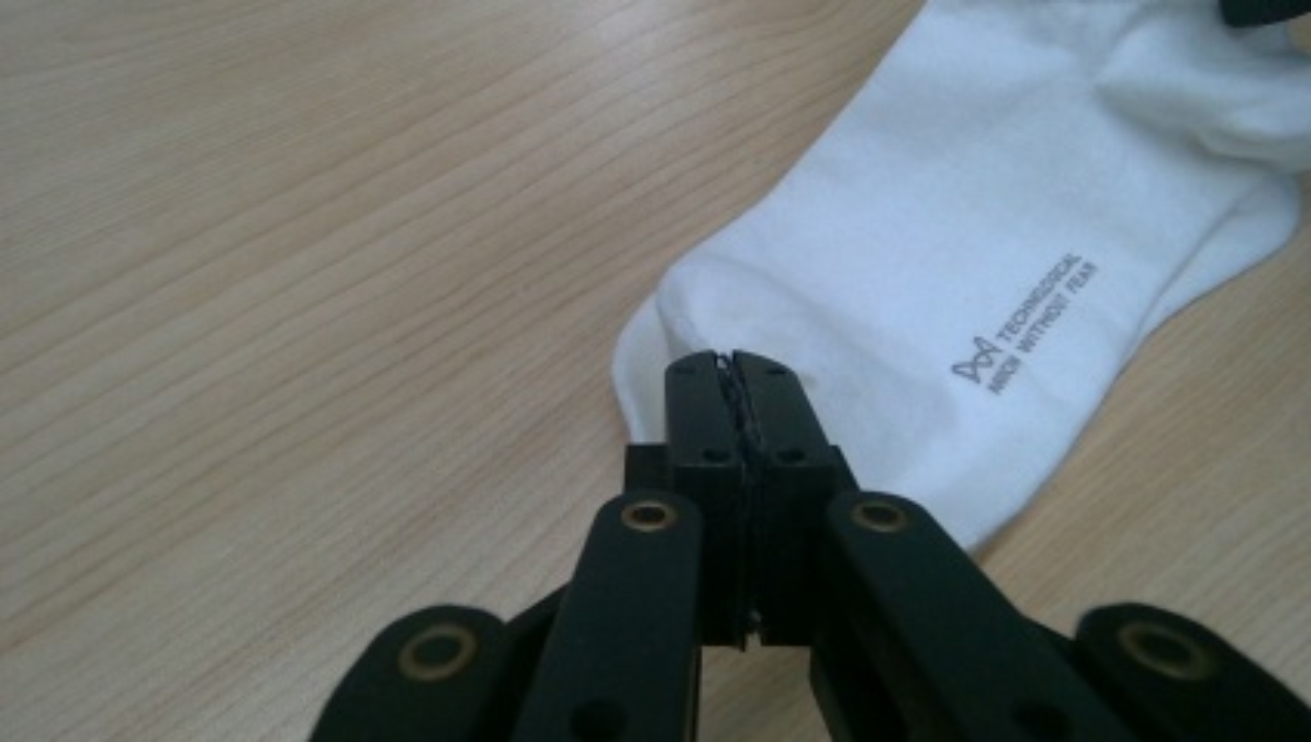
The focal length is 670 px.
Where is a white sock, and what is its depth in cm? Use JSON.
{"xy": [1040, 187], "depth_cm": 15.2}
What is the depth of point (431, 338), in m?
0.15
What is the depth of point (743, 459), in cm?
8.3
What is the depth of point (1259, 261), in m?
0.15
